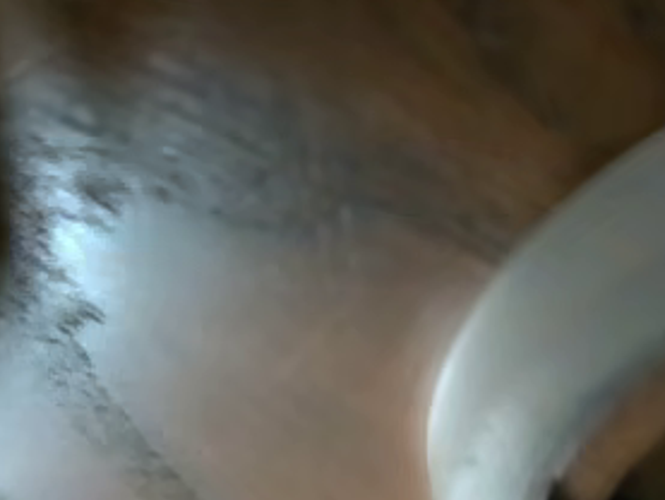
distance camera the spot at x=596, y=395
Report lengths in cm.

7.8cm.

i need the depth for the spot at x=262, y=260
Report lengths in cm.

7.6cm.

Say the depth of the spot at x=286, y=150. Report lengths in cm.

6.9cm.

